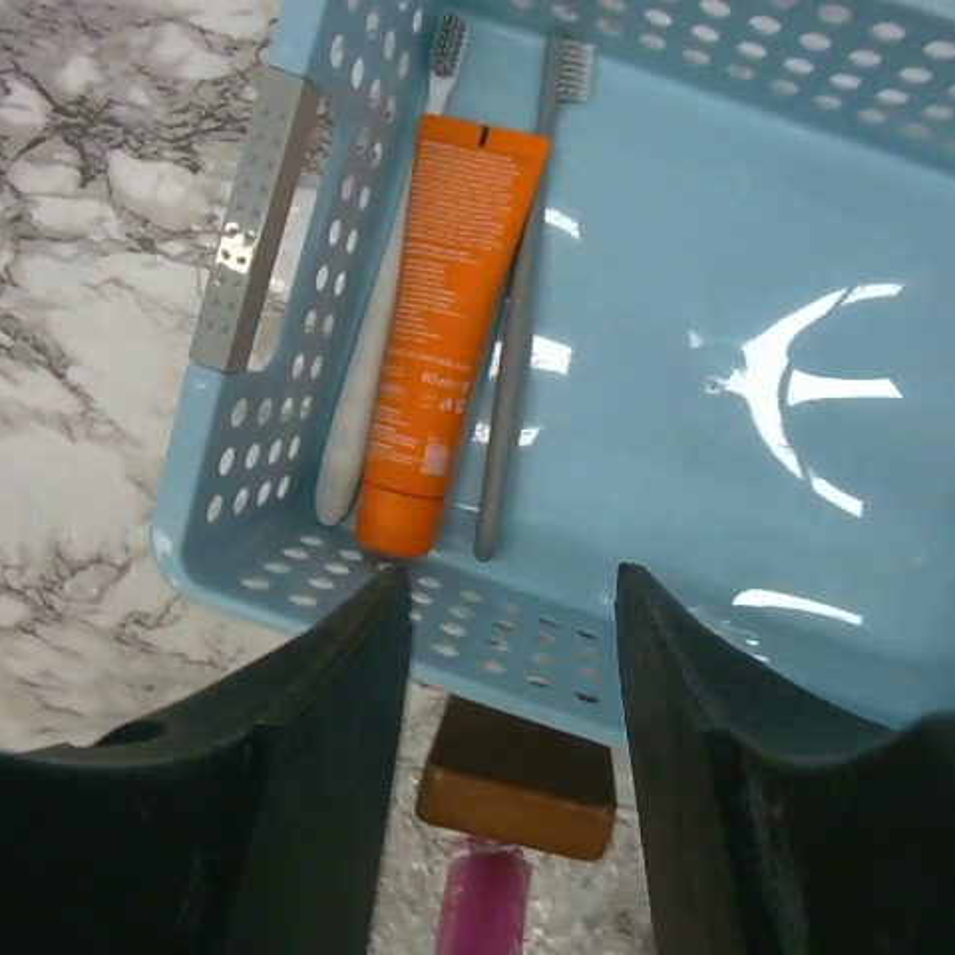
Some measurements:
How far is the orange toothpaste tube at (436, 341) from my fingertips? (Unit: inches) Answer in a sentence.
Right now, the orange toothpaste tube at (436, 341) is 5.2 inches from the gripper tips.
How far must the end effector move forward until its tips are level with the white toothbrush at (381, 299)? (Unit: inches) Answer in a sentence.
Ignoring sideways offset, the white toothbrush at (381, 299) is ahead of the fingertips along the approach axis by 5.8 inches.
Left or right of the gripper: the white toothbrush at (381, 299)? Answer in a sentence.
The lateral correction needed for the white toothbrush at (381, 299) is to the left.
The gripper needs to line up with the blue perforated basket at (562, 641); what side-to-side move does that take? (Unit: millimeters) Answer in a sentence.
Taken left-right from the claw, the blue perforated basket at (562, 641) is located 12 millimeters right.
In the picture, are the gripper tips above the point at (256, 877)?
Yes.
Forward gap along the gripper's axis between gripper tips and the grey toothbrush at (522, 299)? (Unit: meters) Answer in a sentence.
The approach-axis offset between the TCP and the grey toothbrush at (522, 299) is 0.144 meters.
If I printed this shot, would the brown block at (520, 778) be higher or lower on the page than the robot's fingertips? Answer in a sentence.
The brown block at (520, 778) is lower in the shot.
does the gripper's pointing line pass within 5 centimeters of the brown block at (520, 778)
no
